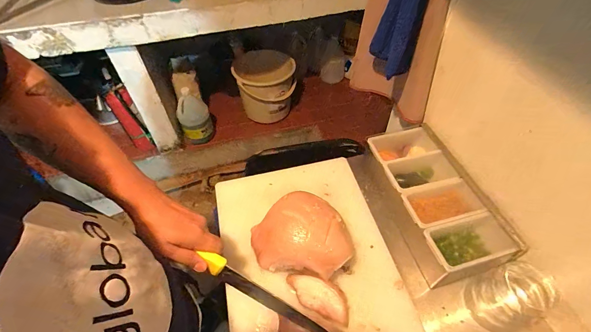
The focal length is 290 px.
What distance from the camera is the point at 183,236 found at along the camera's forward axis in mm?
400

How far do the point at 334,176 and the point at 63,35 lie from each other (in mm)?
987

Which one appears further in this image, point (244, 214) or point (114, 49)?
point (114, 49)

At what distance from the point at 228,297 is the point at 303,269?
5.31 inches

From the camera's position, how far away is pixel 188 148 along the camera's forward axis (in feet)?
4.64

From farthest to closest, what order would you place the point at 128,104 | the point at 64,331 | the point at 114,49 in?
the point at 128,104 → the point at 114,49 → the point at 64,331

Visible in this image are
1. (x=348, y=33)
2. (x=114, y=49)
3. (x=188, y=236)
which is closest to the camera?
(x=188, y=236)

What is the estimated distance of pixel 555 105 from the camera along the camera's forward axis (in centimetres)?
57.7

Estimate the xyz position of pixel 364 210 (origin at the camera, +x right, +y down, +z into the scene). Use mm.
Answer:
(137, 89, 581)

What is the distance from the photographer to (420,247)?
545mm

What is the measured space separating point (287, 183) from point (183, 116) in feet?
3.10

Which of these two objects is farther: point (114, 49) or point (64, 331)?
point (114, 49)

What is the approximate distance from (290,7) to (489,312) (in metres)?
1.06

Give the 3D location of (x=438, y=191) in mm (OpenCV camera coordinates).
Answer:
(271, 49, 556)

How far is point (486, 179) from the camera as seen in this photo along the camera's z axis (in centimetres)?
73.6

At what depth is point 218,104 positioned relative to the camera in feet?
5.77

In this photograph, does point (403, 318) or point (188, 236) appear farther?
point (403, 318)

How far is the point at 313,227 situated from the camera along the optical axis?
18.91 inches

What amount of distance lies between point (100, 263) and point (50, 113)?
20.6 cm

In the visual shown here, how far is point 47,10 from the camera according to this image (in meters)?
1.13

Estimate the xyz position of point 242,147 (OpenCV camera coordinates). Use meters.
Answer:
(-0.270, -0.093, 1.497)

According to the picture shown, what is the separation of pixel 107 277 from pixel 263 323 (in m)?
0.30

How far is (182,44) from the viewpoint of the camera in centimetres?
160.2
